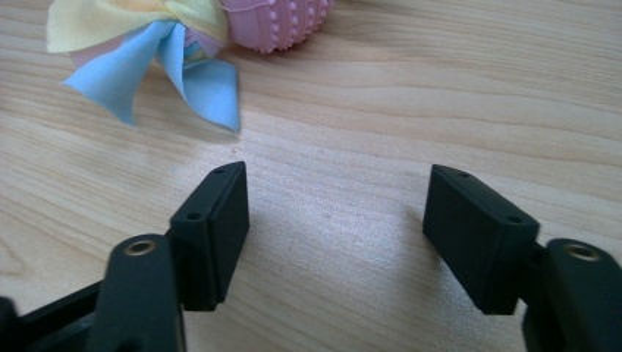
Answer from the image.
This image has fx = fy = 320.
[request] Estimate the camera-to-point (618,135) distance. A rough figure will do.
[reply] around 13cm
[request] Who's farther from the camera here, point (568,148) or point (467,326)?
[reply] point (568,148)
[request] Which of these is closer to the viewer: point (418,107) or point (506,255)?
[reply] point (506,255)
